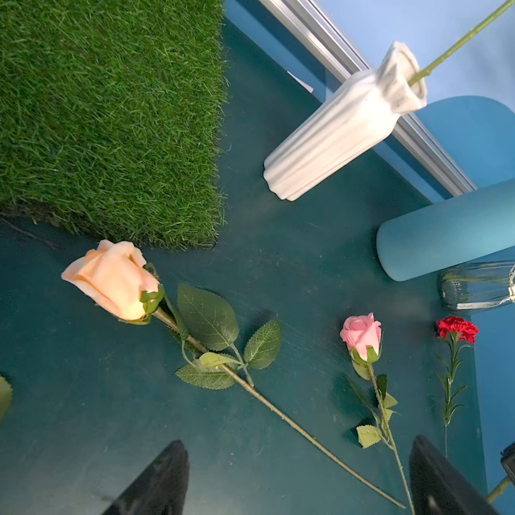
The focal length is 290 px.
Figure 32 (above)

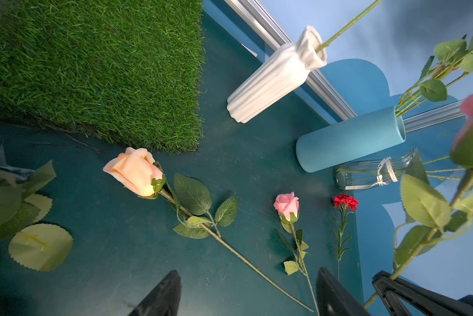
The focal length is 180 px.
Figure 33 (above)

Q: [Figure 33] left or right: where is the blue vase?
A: right
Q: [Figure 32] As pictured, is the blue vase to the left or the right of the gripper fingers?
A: right
